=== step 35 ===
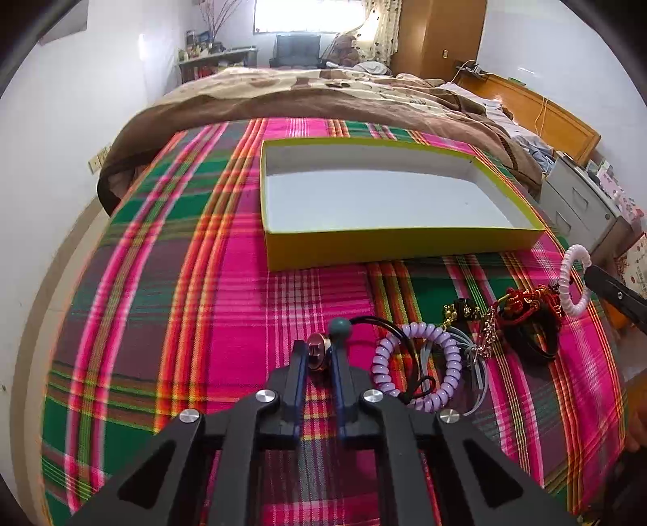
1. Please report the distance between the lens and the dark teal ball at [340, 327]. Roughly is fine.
13 cm
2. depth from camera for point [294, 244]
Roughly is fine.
14 cm
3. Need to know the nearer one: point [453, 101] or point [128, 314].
point [128, 314]
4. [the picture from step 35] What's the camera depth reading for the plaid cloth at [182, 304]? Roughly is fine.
14 cm
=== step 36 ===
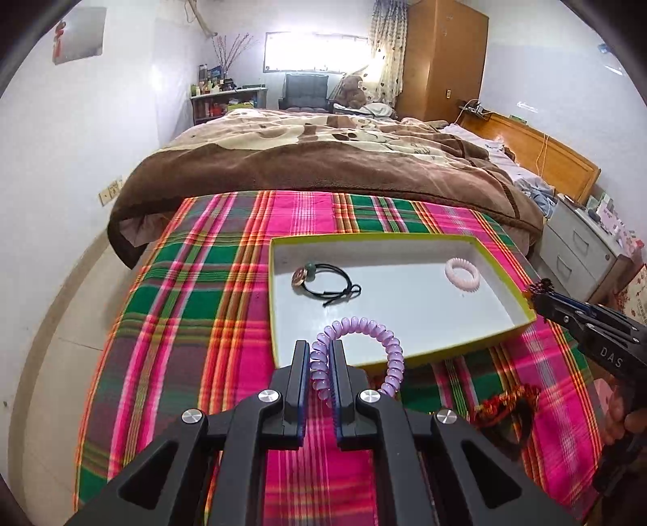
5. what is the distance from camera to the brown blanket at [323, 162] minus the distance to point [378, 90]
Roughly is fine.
-137 cm
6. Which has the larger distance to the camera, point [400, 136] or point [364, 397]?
point [400, 136]
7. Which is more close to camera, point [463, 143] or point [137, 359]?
point [137, 359]
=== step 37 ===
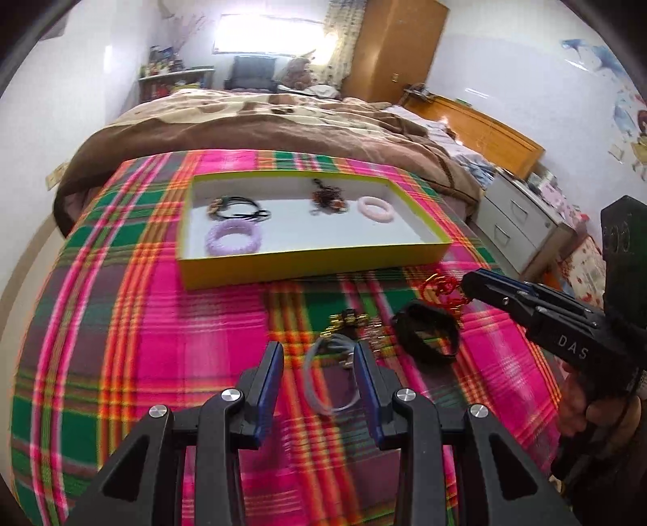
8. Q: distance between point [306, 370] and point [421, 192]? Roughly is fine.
41 cm
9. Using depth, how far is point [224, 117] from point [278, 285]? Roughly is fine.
77 cm
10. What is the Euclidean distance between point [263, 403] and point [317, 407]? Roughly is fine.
8 cm
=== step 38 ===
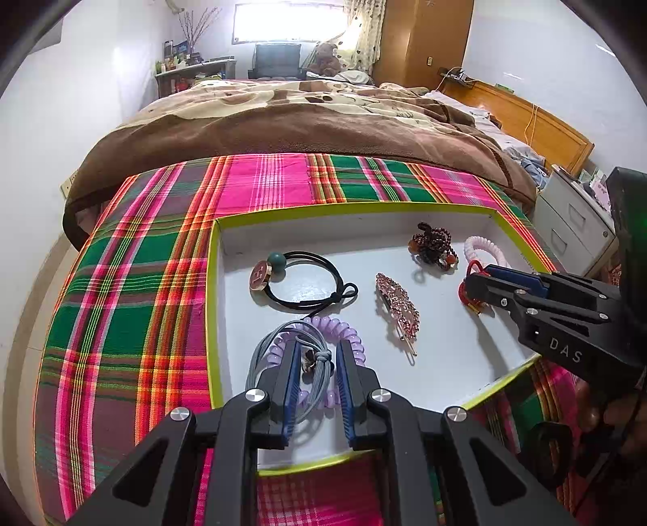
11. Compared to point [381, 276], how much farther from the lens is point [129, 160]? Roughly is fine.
25 cm
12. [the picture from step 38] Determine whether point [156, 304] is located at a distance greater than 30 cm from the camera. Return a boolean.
false
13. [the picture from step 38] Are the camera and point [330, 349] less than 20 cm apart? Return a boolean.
true
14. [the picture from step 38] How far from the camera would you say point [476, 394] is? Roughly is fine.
12 cm
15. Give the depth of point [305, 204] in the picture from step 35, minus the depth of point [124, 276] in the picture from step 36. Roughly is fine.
-74 cm
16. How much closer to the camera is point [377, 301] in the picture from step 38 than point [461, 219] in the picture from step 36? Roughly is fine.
24 cm
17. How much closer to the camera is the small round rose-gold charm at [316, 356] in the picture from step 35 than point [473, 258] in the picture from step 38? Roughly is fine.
7 cm
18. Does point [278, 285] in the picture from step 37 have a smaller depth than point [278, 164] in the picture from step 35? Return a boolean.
true
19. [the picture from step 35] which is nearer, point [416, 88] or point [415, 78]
point [416, 88]
